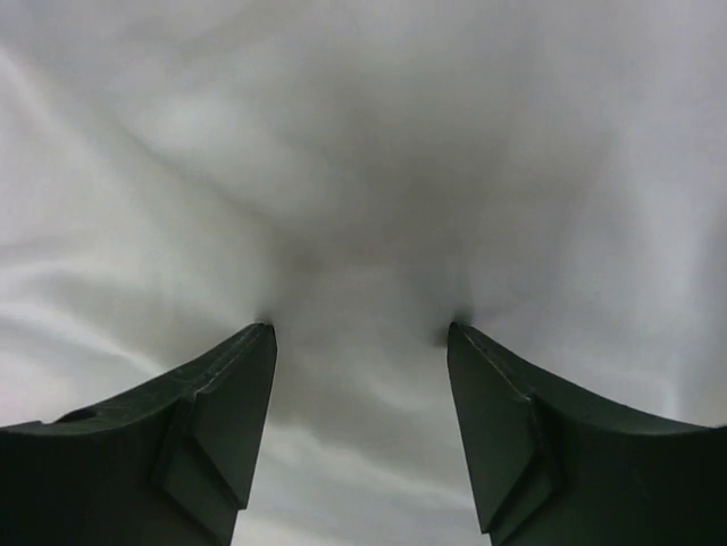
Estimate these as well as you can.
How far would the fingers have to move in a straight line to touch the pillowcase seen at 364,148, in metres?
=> ~0.06 metres
